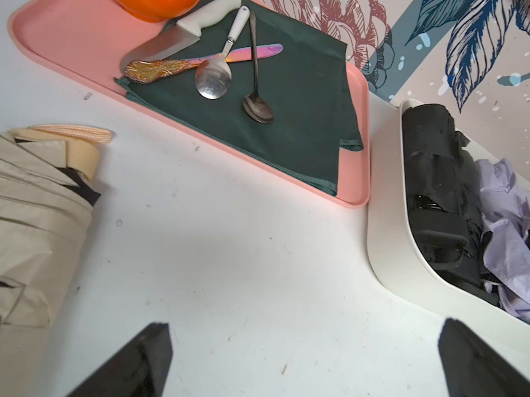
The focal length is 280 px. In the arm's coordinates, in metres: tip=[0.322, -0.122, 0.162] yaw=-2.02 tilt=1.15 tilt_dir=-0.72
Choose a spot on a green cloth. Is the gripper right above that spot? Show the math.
Green cloth: at (304, 77)
Where the gripper would land: (195, 359)
Gap right in the image ≈ 0.079 m
Gap up in the image ≈ 0.328 m
Image right, in the arm's axes = (cos(yaw), sin(yaw)) = (cos(-2.02), sin(-2.02)) = (-0.434, -0.901)
Image up, in the arm's axes = (-sin(yaw), cos(yaw)) = (0.901, -0.434)
Move = gap right × image right + gap up × image up = 0.079 × (-0.434, -0.901) + 0.328 × (0.901, -0.434) = (0.261, -0.214) m
New position = tip + move = (0.322, -0.122) + (0.261, -0.214) = (0.583, -0.336) m
Length of the move = √(0.261² + (-0.214)²) = 0.338 m
Lined up (within 0.02 m)? 0.338 ≥ 0.02, so no
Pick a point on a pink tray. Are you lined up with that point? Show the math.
Pink tray: at (59, 27)
Where the gripper would land: (195, 359)
Gap right in the image ≈ -0.176 m
Gap up in the image ≈ 0.239 m
Image right, in the arm's axes = (cos(yaw), sin(yaw)) = (cos(-2.02), sin(-2.02)) = (-0.434, -0.901)
Image up, in the arm's axes = (-sin(yaw), cos(yaw)) = (0.901, -0.434)
Move = gap right × image right + gap up × image up = -0.176 × (-0.434, -0.901) + 0.239 × (0.901, -0.434) = (0.292, 0.055) m
New position = tip + move = (0.322, -0.122) + (0.292, 0.055) = (0.614, -0.067) m
Length of the move = √(0.292² + 0.055²) = 0.297 m
Lined up (within 0.02 m)? 0.297 ≥ 0.02, so no
